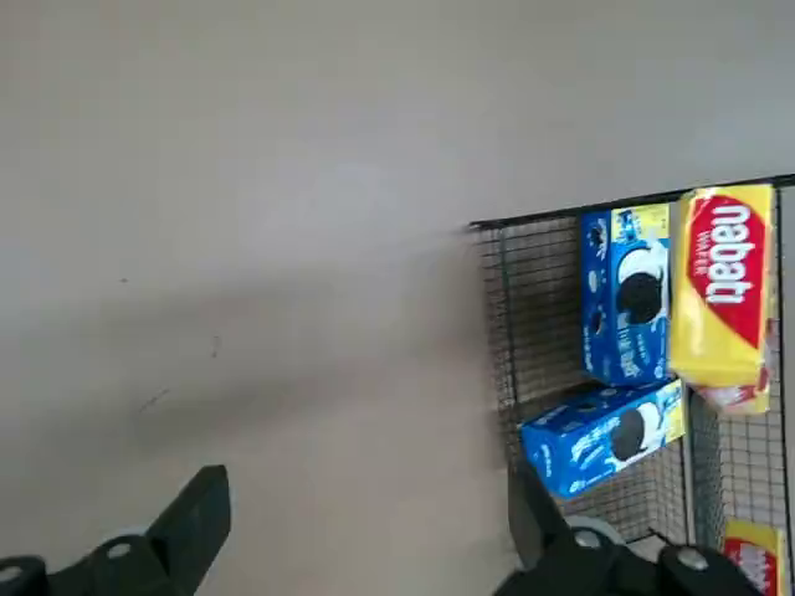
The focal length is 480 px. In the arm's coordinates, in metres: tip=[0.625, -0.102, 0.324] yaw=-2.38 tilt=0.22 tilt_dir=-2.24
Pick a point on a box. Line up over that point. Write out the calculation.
Box: pixel (594, 435)
Going straight down, the gripper lands at: (321, 330)
Offset right in the picture ~ 0.230 m
Offset up in the picture ~ -0.089 m
Picture right, in the arm's axes = (cos(yaw), sin(yaw)) = (cos(-2.38), sin(-2.38)) = (-0.724, -0.690)
Picture up, in the arm's axes = (-sin(yaw), cos(yaw)) = (0.690, -0.724)
Move = offset right * picture right + offset up * picture up = 0.230 * (-0.724, -0.690) + (-0.089) * (0.690, -0.724) = (-0.228, -0.094) m
Target = tip + move = (0.625, -0.102) + (-0.228, -0.094) = (0.397, -0.196) m
Length of the move = sqrt((-0.228)**2 + (-0.094)**2) = 0.247 m
Lined up before moving (within 0.02 m)? 0.247 >= 0.02, so no
